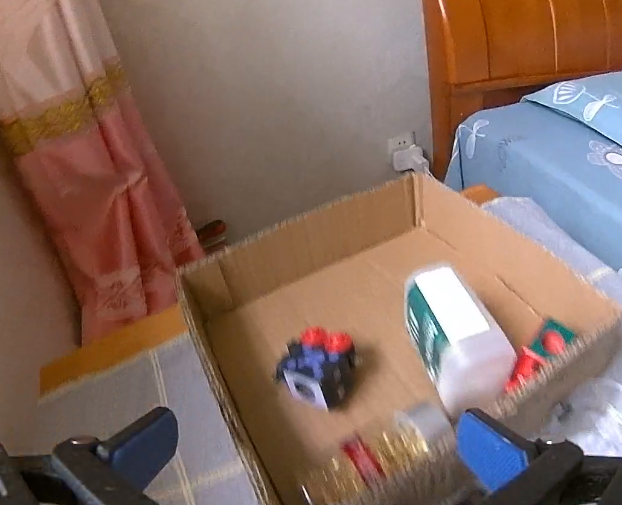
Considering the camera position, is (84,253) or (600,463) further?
(84,253)

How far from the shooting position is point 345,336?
30.5 centimetres

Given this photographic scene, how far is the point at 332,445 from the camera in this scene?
270mm

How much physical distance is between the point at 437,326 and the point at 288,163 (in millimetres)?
918

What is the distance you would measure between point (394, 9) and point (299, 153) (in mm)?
451

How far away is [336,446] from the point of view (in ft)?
0.881

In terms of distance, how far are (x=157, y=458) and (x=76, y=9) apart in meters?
0.632

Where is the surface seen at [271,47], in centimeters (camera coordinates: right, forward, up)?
(-9.1, 96.1, 47.6)

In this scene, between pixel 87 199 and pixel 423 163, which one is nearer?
pixel 87 199

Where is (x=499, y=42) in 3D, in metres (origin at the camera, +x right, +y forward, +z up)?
(0.443, 0.934, 0.518)

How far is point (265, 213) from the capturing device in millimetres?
1175

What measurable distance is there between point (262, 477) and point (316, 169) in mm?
1016

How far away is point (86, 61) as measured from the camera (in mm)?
551

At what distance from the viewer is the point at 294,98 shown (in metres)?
1.045

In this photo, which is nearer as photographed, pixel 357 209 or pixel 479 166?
pixel 357 209

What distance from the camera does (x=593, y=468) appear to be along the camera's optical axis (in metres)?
0.071

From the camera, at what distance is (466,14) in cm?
88.3

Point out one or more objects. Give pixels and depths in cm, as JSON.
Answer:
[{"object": "white plastic container", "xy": [456, 332], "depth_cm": 25.0}, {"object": "blurred bottle", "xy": [383, 454], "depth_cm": 22.1}, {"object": "dark toy cube", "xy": [320, 368], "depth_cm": 28.7}, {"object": "cardboard box", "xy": [323, 239], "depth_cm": 41.5}]
